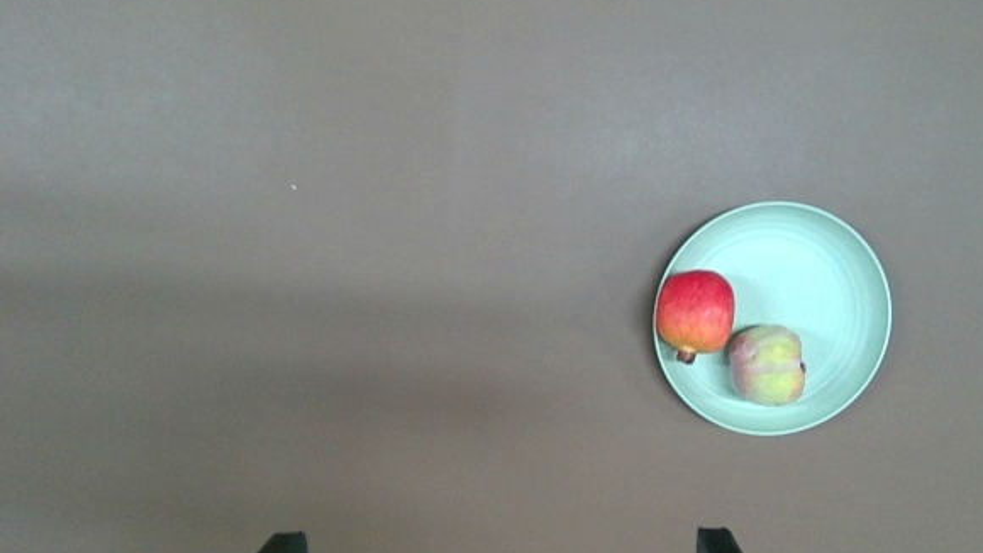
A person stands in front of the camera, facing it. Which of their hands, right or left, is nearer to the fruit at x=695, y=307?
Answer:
left
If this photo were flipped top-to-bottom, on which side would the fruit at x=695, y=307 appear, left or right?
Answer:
right
